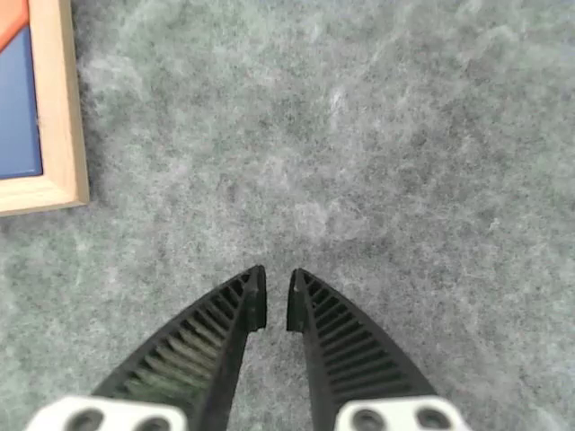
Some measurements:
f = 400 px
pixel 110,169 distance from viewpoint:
13.7 cm
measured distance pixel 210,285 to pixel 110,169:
5.2 cm
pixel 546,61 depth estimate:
15.3 cm
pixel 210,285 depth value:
13.6 cm
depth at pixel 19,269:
13.2 cm
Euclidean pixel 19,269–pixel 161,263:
4.5 cm
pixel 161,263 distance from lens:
13.5 cm
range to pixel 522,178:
14.7 cm
